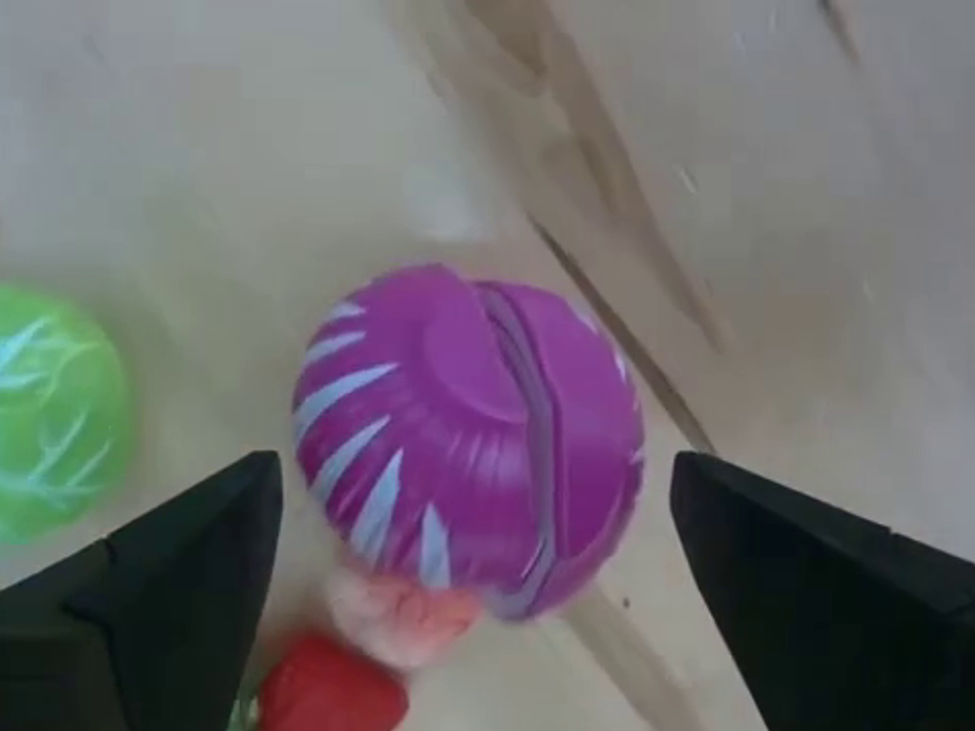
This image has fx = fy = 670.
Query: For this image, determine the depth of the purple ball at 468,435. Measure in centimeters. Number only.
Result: 9.0
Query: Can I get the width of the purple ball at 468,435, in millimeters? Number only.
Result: 53
